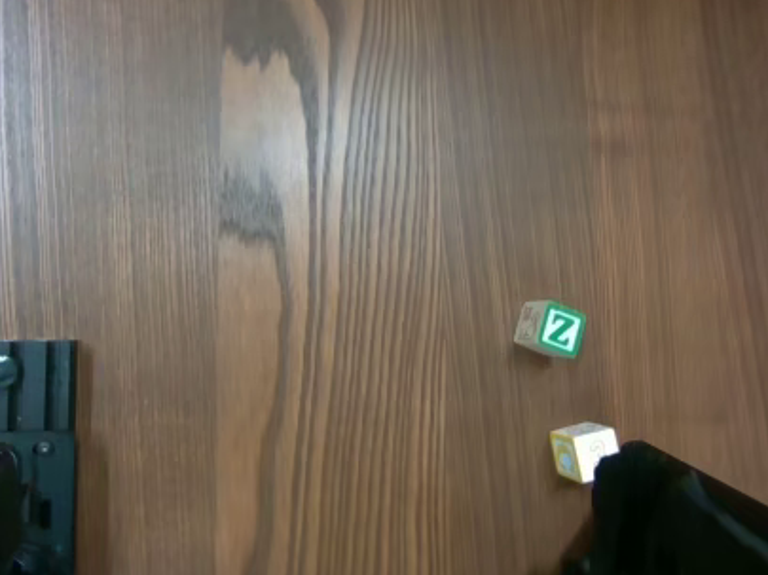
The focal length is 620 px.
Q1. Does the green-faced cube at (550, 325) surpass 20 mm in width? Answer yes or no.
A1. yes

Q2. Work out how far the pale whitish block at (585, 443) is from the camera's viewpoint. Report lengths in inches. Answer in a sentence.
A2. Seen from the camera, the pale whitish block at (585, 443) lies at a depth of 15.7 in.

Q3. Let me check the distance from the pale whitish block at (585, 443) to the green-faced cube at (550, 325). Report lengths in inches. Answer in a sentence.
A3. The real-world distance between the pale whitish block at (585, 443) and the green-faced cube at (550, 325) is approximately 3.1 in.

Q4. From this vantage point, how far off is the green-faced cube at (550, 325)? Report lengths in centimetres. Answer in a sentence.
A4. The green-faced cube at (550, 325) appears at a camera distance of 39.8 cm.

